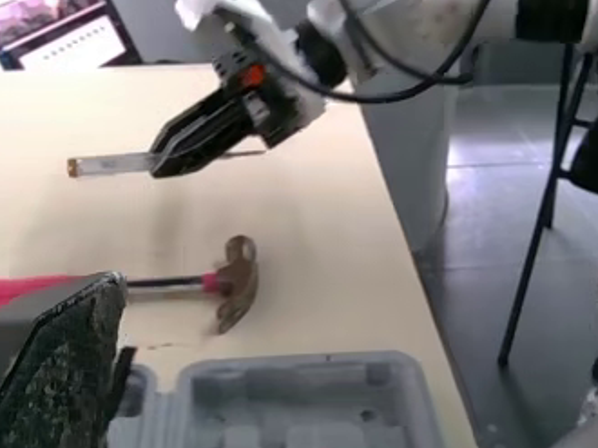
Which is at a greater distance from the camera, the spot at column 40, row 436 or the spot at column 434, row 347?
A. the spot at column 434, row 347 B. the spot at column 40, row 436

A

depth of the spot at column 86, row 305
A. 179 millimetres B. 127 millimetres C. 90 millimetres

C

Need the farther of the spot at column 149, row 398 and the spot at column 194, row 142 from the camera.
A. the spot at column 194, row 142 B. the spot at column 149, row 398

A

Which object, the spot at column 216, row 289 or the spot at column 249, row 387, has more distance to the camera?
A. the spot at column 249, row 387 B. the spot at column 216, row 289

B

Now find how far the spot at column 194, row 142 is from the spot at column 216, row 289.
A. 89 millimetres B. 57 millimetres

A

